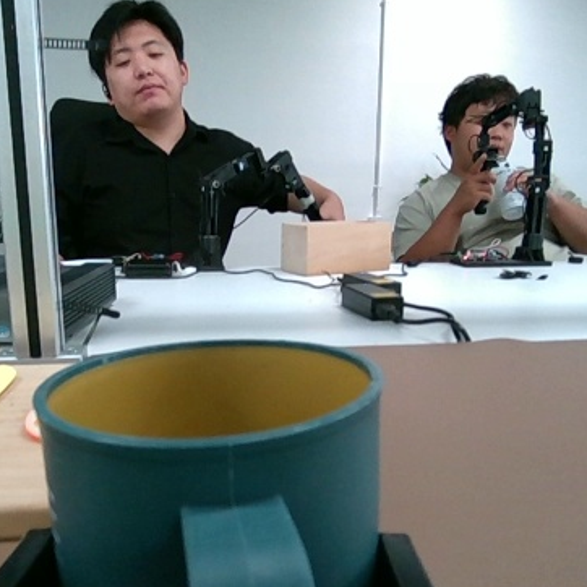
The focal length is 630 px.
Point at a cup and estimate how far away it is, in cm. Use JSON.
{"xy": [211, 466], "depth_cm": 10.5}
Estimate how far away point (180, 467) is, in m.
0.105
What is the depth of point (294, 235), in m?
1.186
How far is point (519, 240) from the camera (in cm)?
146.0
